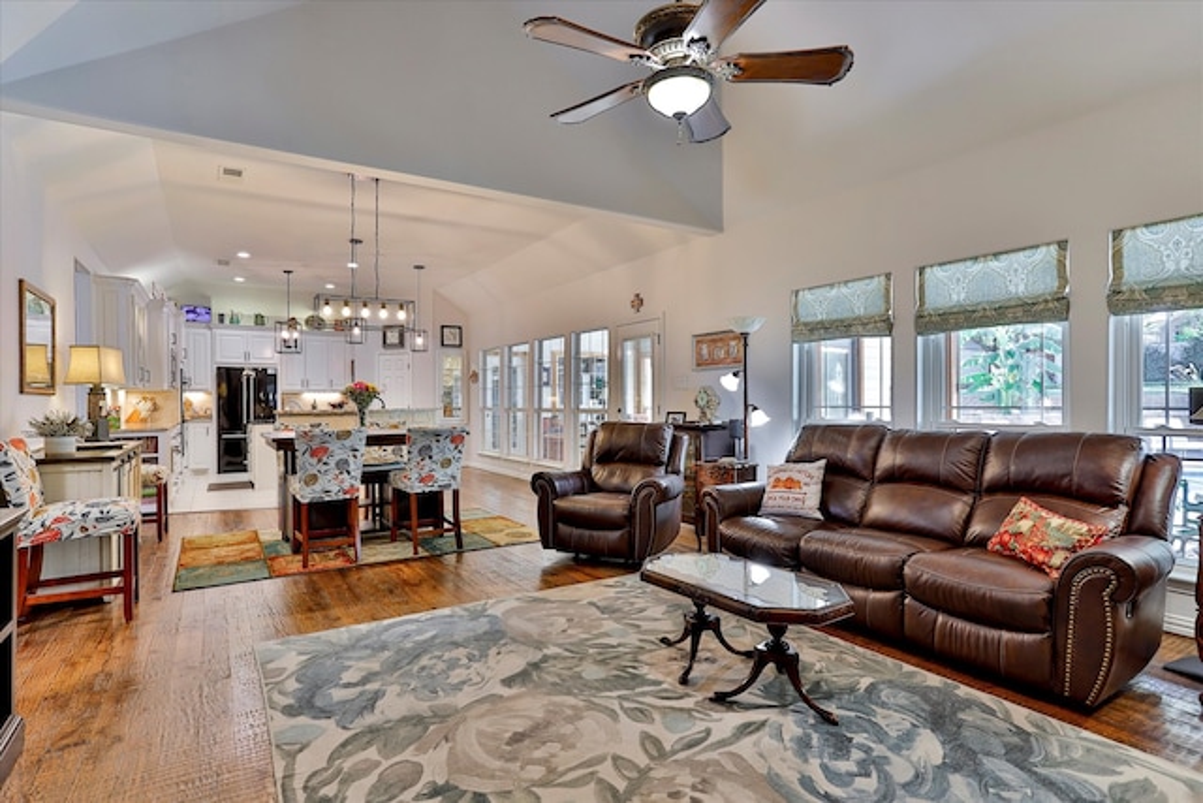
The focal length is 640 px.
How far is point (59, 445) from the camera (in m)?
3.849
